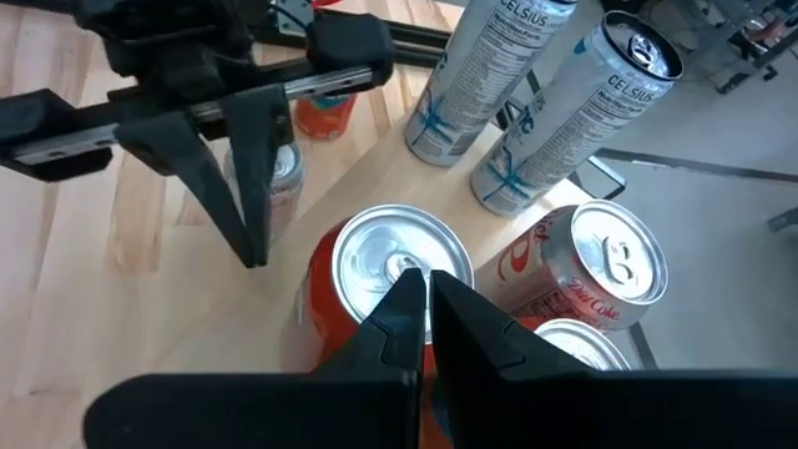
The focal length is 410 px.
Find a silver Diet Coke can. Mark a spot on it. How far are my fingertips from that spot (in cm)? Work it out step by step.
Where the fingertips would meet: pixel (436, 288), depth: about 10.9 cm
Silver Diet Coke can: pixel (580, 270), depth: about 17.6 cm
Ahead = object depth - fingertip depth = 17.6 - 10.9 = 6.7 cm
Right of the fingertips: about 6.9 cm
Down from the fingertips: about 0.3 cm
Distance = sqrt(ahead^2 + right^2 + down^2) = sqrt(6.7^2 + 6.9^2 + 0.3^2) = 9.6 cm
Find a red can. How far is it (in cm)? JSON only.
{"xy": [322, 112], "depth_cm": 45.3}
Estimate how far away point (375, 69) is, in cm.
21.0
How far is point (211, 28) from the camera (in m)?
0.18
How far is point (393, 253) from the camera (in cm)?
14.5
